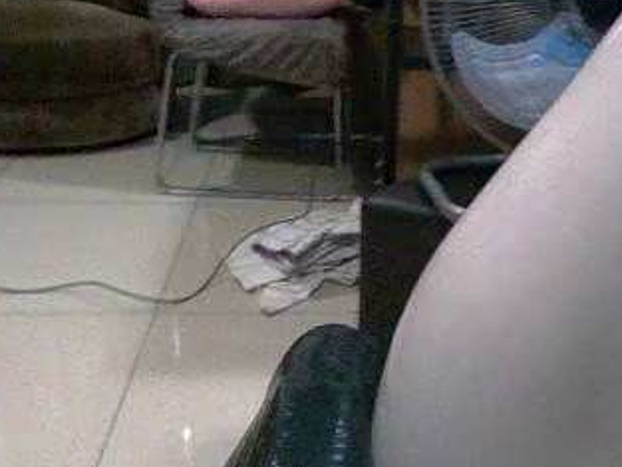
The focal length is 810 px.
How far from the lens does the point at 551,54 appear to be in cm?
96.7

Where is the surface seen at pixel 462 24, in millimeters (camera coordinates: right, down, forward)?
(184, -253, 977)

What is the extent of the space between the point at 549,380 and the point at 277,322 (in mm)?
1273

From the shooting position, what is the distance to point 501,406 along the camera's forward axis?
6.0 cm

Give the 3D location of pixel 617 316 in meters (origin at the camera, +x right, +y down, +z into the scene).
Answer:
(0.022, 0.006, 0.057)

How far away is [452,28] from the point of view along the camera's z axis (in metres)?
0.98

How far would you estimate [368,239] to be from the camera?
112.0 cm

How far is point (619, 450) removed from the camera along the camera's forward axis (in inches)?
2.36

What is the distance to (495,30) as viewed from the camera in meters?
0.97

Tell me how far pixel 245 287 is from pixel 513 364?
1377 mm

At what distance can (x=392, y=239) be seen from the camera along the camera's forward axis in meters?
1.09

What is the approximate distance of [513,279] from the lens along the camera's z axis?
6.0cm

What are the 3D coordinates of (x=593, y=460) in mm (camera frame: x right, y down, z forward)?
(22, 18, 60)

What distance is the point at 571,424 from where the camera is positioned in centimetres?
5.9

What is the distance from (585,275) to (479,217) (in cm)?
1.1
